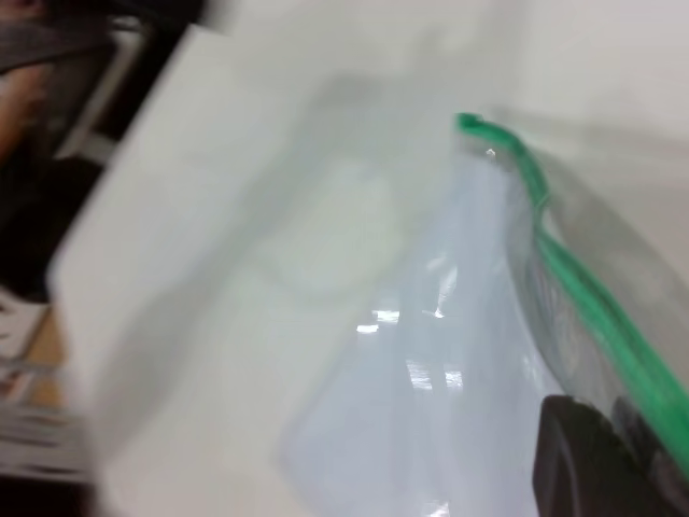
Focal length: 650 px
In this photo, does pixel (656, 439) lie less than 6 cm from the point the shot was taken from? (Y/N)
N
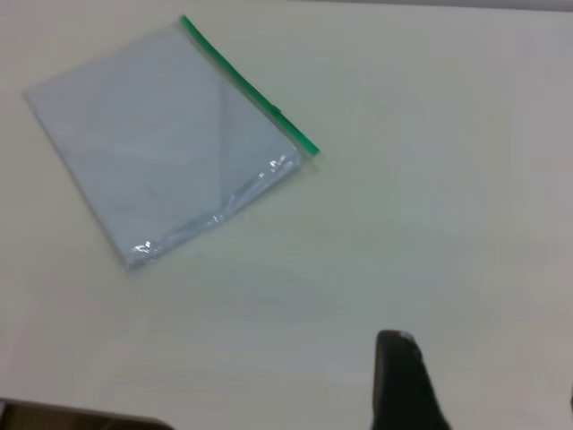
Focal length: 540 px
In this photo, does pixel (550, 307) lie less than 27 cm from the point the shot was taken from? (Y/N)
N
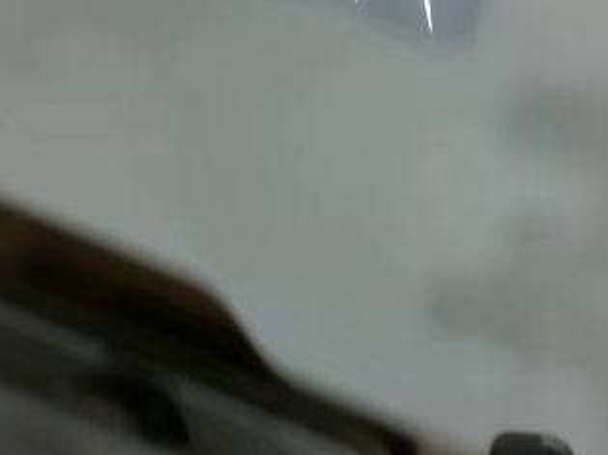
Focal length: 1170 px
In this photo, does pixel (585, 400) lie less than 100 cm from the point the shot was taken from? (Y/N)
Y
